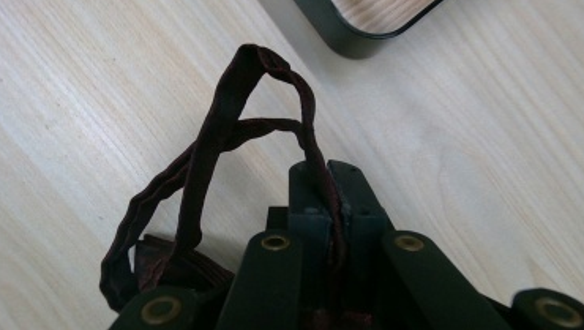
How far does the spot at (292,223) lie from the point of view of this shot?
Answer:
I'd say 3.2 in.
Point to the dark-rimmed wooden tray, then give the depth in inches.
Answer:
(368,8), 6.3 in
From where the camera sits, does the spot at (84,81) lie nearer than the spot at (265,248)? Reply YES or NO.
Answer:
NO.
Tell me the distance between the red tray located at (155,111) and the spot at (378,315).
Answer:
I can't find the red tray in this picture.
